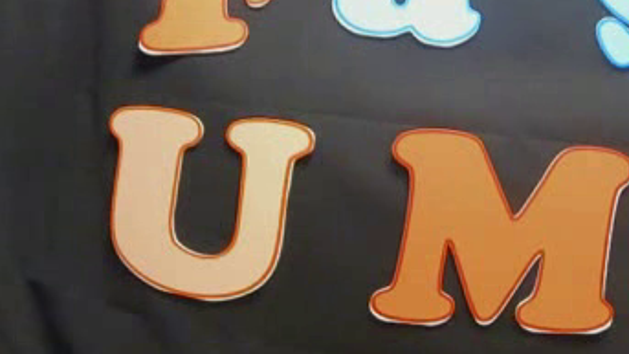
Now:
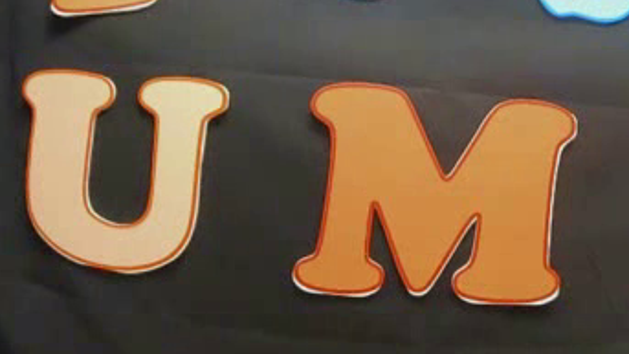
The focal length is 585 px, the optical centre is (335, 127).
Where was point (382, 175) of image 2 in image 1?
[456, 214]
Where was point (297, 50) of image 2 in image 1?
[377, 95]
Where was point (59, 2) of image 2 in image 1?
[147, 41]
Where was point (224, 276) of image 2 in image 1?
[303, 304]
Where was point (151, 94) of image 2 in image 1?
[239, 134]
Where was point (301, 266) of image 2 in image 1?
[377, 297]
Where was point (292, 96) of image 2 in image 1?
[374, 139]
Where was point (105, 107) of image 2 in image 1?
[193, 144]
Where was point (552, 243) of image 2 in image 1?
[608, 277]
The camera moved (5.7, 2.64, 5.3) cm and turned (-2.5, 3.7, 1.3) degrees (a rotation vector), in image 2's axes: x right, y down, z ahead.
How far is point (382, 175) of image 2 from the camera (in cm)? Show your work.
Same point in image 1: (456, 214)
Lens distortion: too large to triangulate
Depth ~ 73.5 cm
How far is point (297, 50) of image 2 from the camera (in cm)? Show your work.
Same point in image 1: (377, 95)
Lens distortion: too large to triangulate
Depth ~ 77.0 cm
